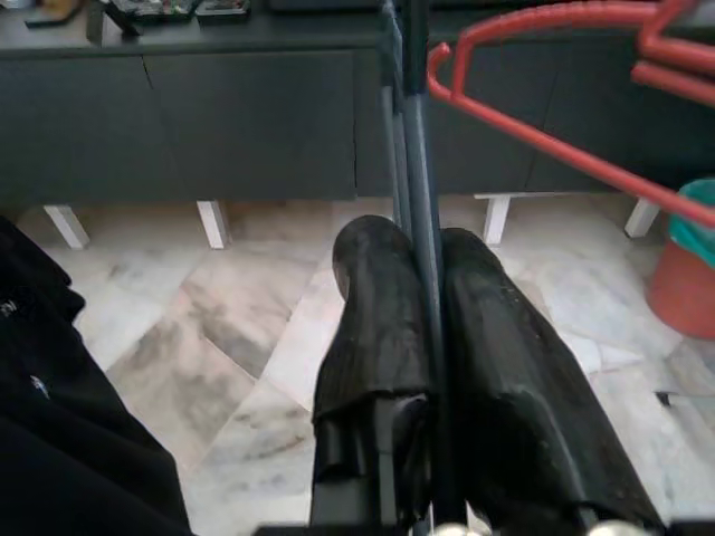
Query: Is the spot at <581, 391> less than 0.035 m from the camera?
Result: No
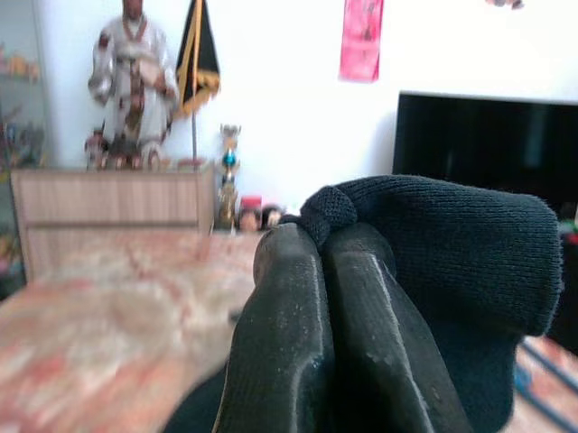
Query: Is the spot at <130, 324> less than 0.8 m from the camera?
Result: Yes
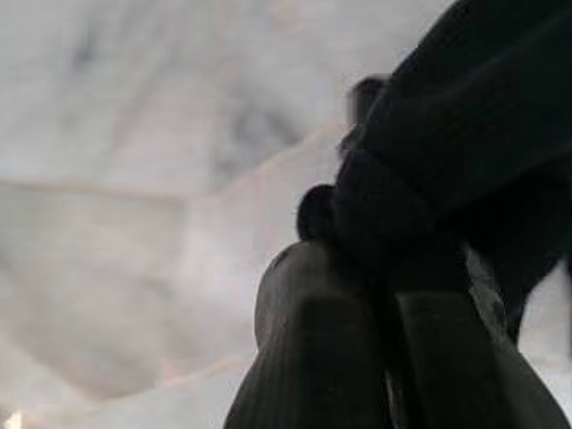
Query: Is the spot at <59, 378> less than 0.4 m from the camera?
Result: No
